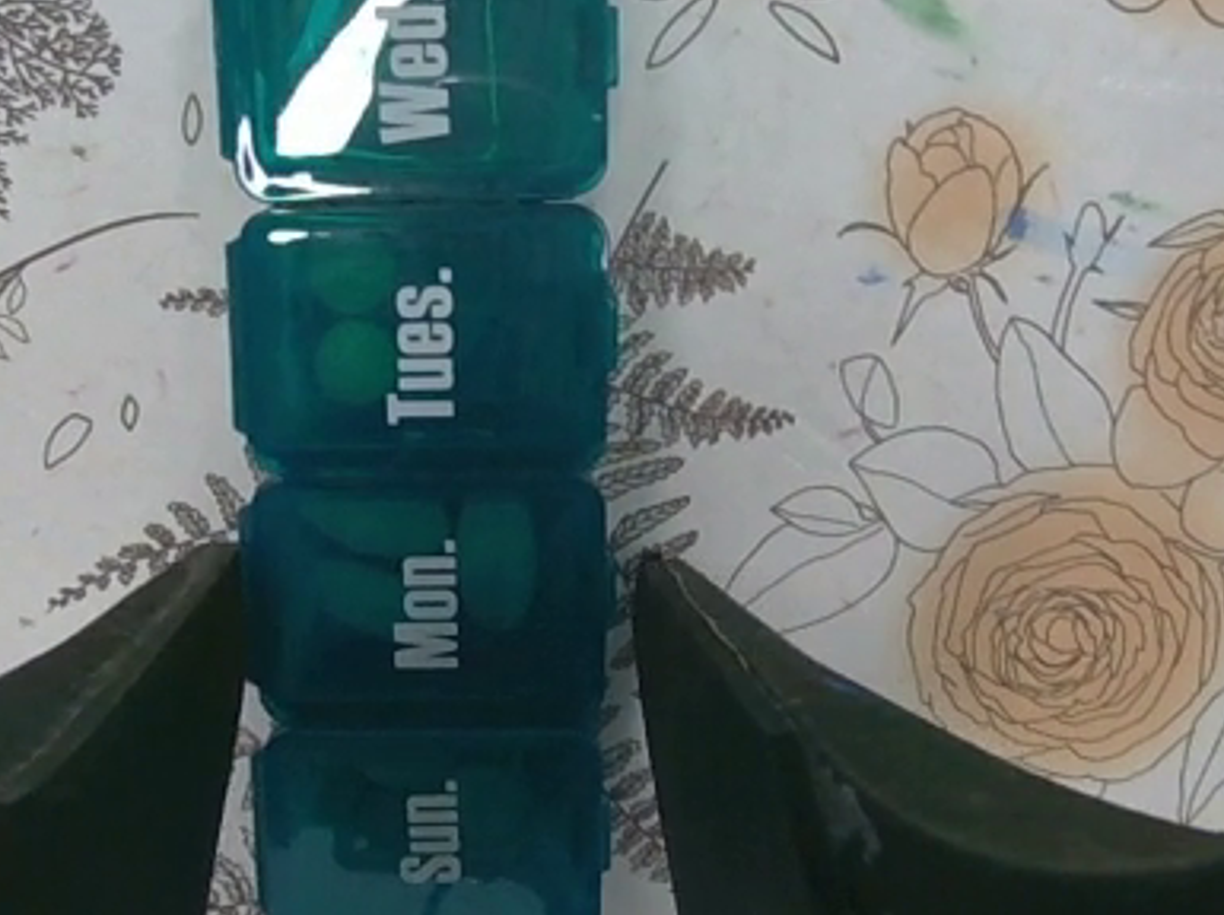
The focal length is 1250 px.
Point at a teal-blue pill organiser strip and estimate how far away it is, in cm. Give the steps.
Location: (402, 55)
Opposite edges: (218, 57), (615, 53)
Size in the image = sqrt((615 - 218)^2 + (57 - 53)^2) = 397 px
True size: about 4.1 cm
Distance from the camera = focal length * true size / size in the image = 1250 * 4.1 / 397 = 12.9 cm
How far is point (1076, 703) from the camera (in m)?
0.157
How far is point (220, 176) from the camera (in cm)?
15.1
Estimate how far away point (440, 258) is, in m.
0.129
